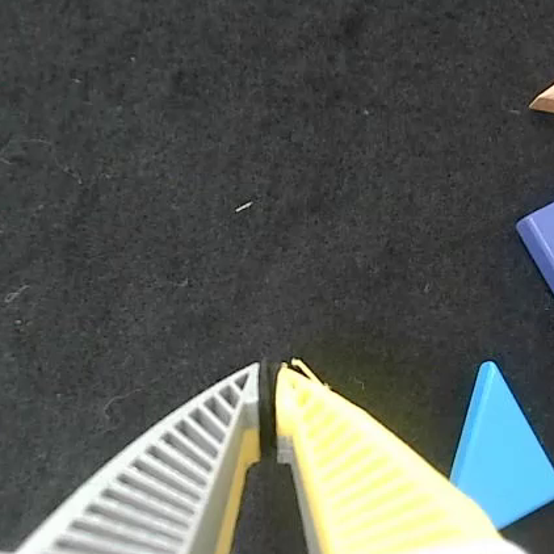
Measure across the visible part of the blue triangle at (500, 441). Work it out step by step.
Physical span ≈ 2.1 cm
Endpoints: (452, 469), (529, 425)
Span in pixels = √((529 - 452)² + (469 - 425)²) = 89 px
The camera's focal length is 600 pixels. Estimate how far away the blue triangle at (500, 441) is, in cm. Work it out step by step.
Distance = focal length × physical span / span in pixels = 600 × 2.1 / 89 = 14.2 cm
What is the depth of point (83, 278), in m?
0.153
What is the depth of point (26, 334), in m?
0.151
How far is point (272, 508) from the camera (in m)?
0.145
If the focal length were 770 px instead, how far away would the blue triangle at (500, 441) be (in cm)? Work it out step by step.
Distance = focal length × physical span / span in pixels = 770 × 2.1 / 89 = 18.2 cm
